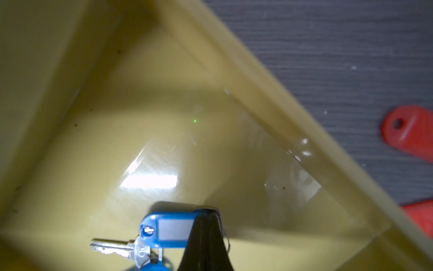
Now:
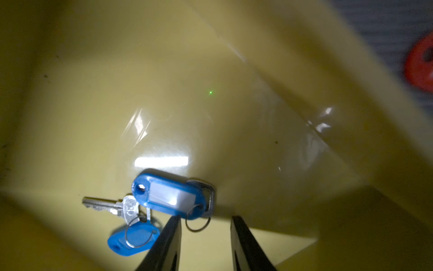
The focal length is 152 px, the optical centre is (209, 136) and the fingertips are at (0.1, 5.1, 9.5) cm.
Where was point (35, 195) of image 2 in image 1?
[36, 237]
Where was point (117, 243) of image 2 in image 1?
out of view
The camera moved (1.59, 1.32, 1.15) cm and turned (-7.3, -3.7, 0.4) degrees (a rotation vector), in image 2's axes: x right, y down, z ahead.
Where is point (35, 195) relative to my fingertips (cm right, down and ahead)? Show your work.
Match in image 1: (36, 237)
Lens distortion: small
Without the rotation = (36, 237) rotated by (7.3, 3.7, -0.4) degrees = (68, 207)
Parallax in x = 68 - 35 = 33 px
Pixels from centre = 68 - 209 = -141 px
Depth = (focal length * move right - pixels from centre * move ahead) / parallax = (152 * 1.59 - (-141) * 1.15) / 33 = (241.68 - (-162.15)) / 33 = 403.83 / 33 = 12.2 cm
Right of the camera ≈ -14.1 cm
Down from the camera ≈ 4.5 cm
Offset = (right, down, depth) - fingertips = (-14.1, 4.5, 12.2) - (0.1, 5.1, 9.5) = (-14.2, -0.6, 2.7) cm
If I closed now, would that point be between the fingertips? no
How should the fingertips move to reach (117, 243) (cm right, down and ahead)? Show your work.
Match in image 1: out of view, so can't triangulate
Depth ≈ 11.7 cm
Right of the camera ≈ -7.1 cm
Down from the camera ≈ 7.7 cm
Offset = (right, down, depth) - fingertips = (-7.1, 7.7, 11.7) - (0.1, 5.1, 9.5) = (-7.2, 2.6, 2.2) cm
If I closed now, would that point be between the fingertips? no
